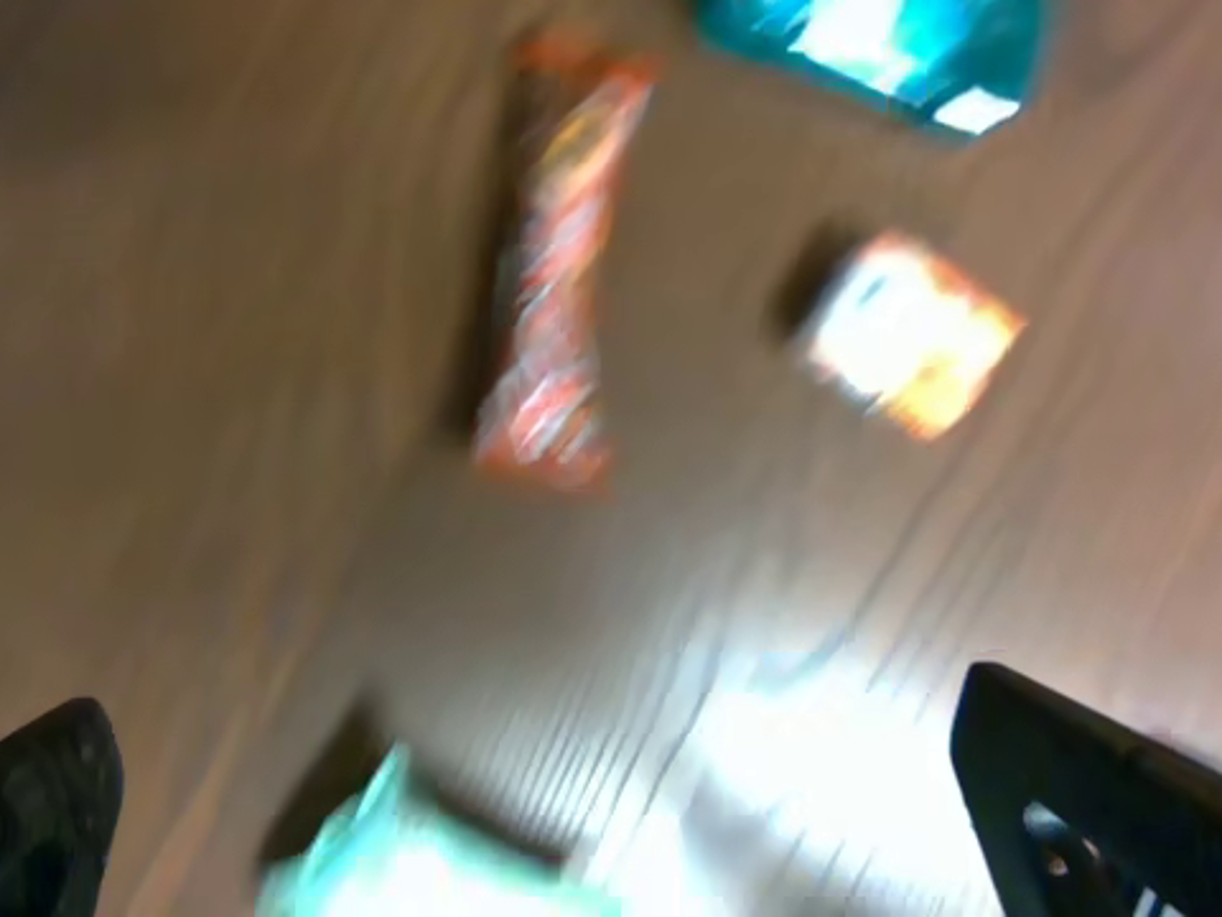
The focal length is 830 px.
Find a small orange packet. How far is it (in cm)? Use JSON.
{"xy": [902, 332], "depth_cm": 34.0}
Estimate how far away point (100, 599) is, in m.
0.327
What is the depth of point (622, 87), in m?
0.343
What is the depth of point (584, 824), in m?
0.356
